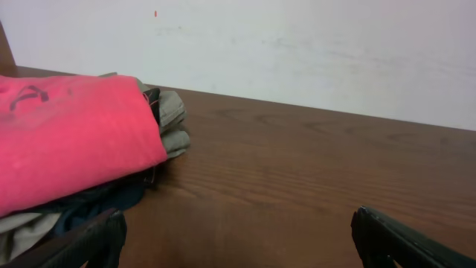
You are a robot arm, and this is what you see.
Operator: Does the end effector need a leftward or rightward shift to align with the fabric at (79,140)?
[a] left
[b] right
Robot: a
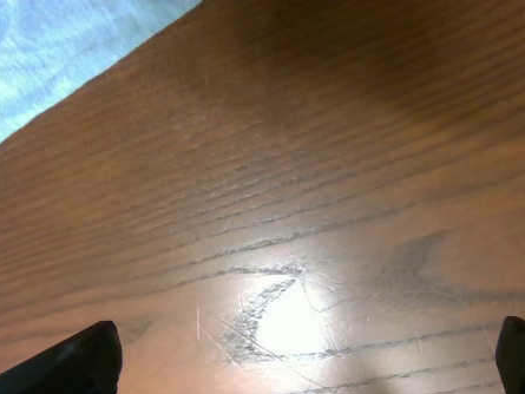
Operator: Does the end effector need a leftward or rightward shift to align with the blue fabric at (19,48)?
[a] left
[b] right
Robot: a
